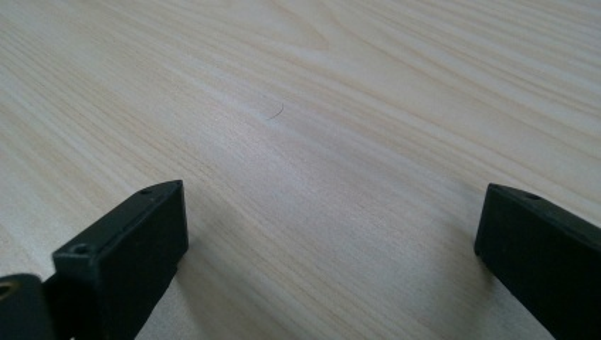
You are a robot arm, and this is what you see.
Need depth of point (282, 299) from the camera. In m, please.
0.091
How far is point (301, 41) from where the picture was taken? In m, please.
0.141
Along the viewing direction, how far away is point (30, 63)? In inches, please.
5.3
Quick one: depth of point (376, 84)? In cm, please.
12.9
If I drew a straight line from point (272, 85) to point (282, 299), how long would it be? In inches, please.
3.3
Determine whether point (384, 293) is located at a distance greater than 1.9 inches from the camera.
yes
